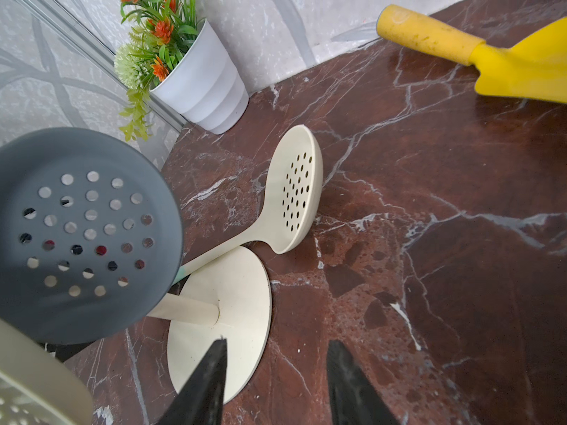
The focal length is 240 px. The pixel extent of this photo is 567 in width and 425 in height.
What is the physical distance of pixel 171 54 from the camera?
0.317 meters

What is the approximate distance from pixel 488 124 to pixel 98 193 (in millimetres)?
254

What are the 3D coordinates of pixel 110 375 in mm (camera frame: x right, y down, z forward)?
(-221, 194, 294)

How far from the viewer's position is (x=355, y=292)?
17.3cm

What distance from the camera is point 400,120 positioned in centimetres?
21.6

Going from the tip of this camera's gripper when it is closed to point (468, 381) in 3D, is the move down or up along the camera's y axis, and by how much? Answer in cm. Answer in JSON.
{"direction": "down", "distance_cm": 2.8}

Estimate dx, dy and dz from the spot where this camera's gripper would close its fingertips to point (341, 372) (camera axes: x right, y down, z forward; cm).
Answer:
(2.1, -0.5, -2.0)

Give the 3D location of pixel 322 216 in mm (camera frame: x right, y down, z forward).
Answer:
(35, 3, 219)

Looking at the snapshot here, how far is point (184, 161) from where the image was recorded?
1.527 ft

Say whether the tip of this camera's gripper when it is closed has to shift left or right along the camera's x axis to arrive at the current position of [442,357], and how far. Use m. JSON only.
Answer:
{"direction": "right", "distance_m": 0.089}

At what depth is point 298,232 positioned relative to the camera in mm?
181

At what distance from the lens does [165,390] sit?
231mm

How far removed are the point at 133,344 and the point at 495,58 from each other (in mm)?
448

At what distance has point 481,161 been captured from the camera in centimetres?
16.5

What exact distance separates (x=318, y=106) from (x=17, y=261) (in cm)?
28.9

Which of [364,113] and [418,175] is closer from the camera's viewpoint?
[418,175]

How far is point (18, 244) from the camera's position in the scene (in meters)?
0.120

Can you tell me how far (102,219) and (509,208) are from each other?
0.234 m

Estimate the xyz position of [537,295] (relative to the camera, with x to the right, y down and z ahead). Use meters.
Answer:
(0.126, 0.038, 0.124)

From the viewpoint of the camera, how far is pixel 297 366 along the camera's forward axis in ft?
0.568

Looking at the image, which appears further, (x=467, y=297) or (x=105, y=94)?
(x=105, y=94)

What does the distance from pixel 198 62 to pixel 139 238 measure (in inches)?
10.89

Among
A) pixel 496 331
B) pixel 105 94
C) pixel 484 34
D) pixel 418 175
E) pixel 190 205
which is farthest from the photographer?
pixel 105 94

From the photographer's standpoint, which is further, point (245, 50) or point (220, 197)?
point (245, 50)

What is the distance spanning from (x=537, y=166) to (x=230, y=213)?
0.267 m

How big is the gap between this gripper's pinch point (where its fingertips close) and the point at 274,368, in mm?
105

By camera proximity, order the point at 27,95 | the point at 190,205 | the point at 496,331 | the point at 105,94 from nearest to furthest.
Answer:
the point at 496,331 → the point at 190,205 → the point at 27,95 → the point at 105,94
